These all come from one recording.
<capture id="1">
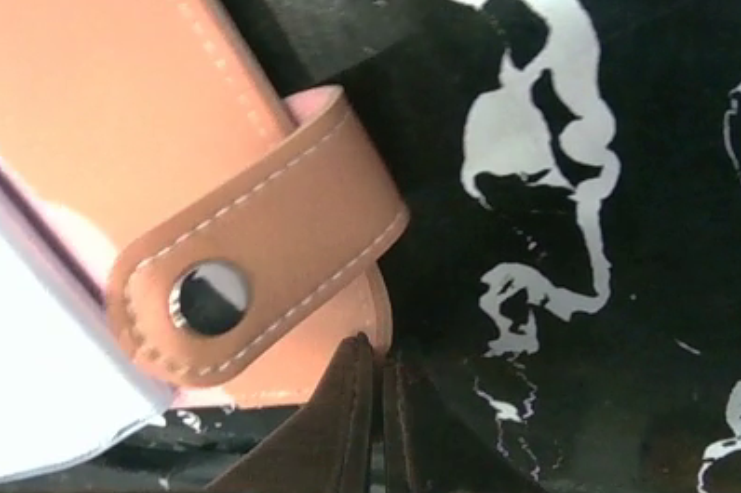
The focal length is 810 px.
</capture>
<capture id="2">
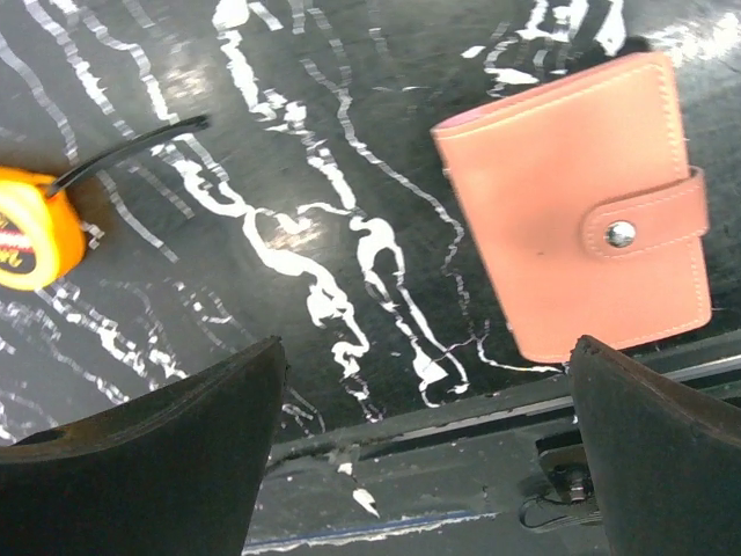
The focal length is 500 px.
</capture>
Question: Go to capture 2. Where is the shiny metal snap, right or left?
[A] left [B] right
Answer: B

